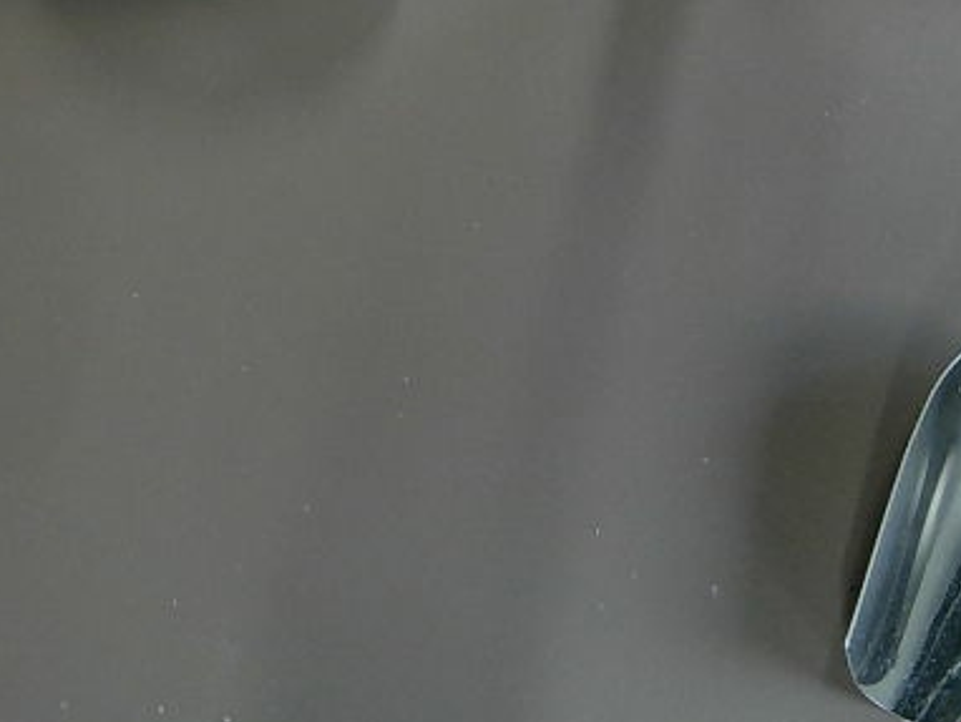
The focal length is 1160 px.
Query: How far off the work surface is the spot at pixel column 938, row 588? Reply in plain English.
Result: It's 1.8 cm up.
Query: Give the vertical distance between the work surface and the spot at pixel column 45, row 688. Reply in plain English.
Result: Its height is 0.0 cm.
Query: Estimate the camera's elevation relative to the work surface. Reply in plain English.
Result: The camera is at 40.0 cm.
